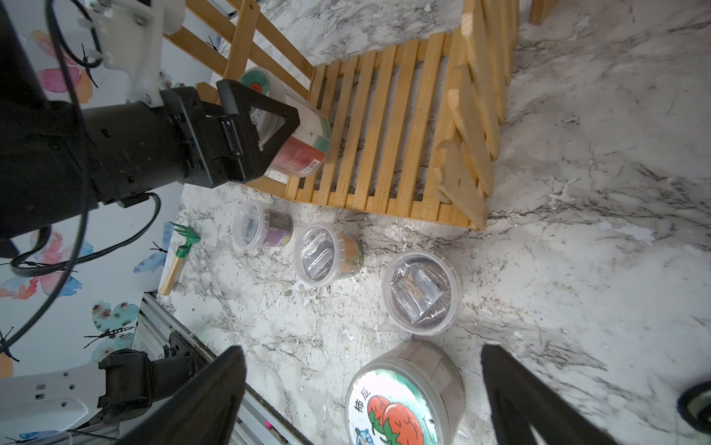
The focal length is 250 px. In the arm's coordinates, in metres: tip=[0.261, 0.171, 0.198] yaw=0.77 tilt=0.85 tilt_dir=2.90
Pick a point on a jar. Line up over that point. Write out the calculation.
Jar: at (304, 142)
Where the gripper would land: (442, 321)
Error right in the picture ≈ -0.122 m
Error up in the picture ≈ 0.166 m
Picture right, in the arm's axes = (cos(yaw), sin(yaw)) = (cos(0.77), sin(0.77)) = (0.718, 0.696)
Picture up, in the arm's axes = (-sin(yaw), cos(yaw)) = (-0.696, 0.718)
Move = error right * picture right + error up * picture up = -0.122 * (0.718, 0.696) + 0.166 * (-0.696, 0.718) = (-0.203, 0.034) m
Goal = tip + move = (0.261, 0.171) + (-0.203, 0.034) = (0.058, 0.205) m
Distance to move = sqrt((-0.203)^2 + 0.034^2) = 0.206 m
Lined up to begin with (within 0.02 m)? 0.206 >= 0.02, so no
